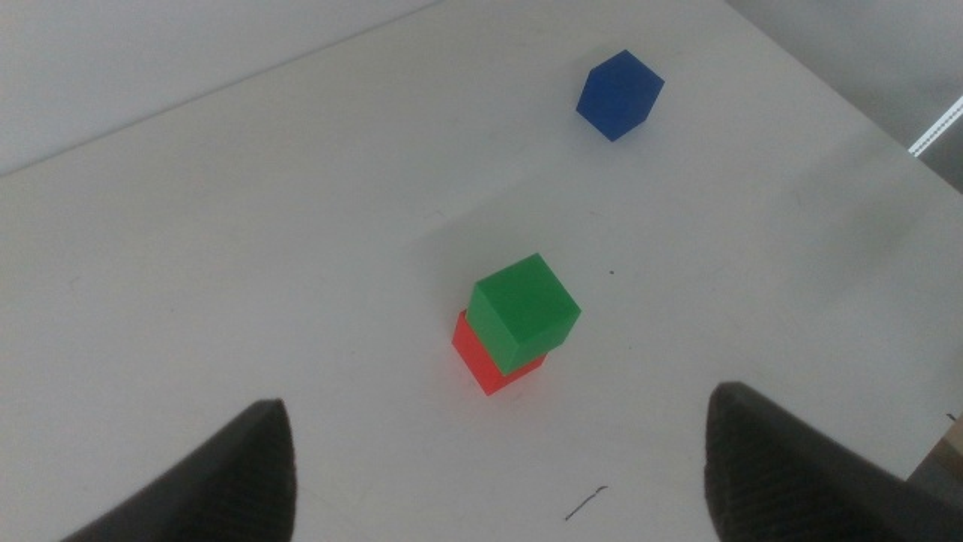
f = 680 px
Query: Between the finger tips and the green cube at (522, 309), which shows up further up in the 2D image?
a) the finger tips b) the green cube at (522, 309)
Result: b
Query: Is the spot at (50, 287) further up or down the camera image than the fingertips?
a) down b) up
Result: b
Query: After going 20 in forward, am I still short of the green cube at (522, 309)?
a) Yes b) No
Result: b
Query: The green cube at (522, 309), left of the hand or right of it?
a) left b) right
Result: b
